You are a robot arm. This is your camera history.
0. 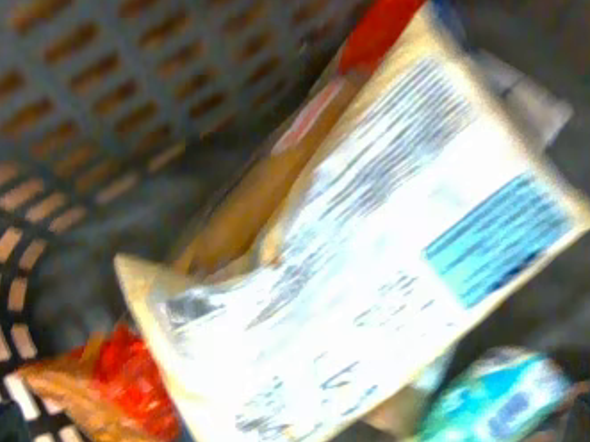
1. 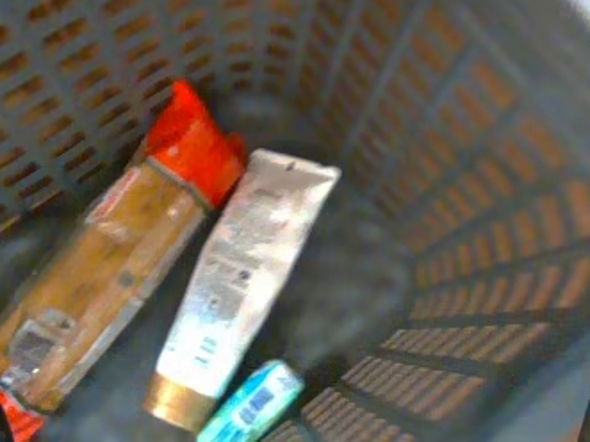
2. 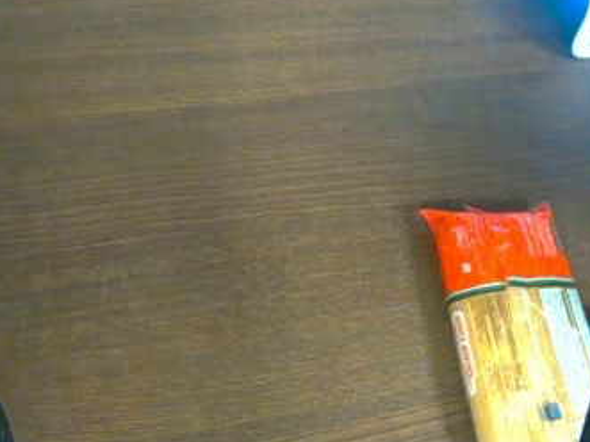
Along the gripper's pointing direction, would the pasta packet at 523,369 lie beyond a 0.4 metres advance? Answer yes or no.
No.
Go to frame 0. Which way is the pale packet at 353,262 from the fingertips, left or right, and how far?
0.02 metres right.
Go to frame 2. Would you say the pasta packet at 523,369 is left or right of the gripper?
Right.
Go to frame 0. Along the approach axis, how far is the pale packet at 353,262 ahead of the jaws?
0.15 metres.
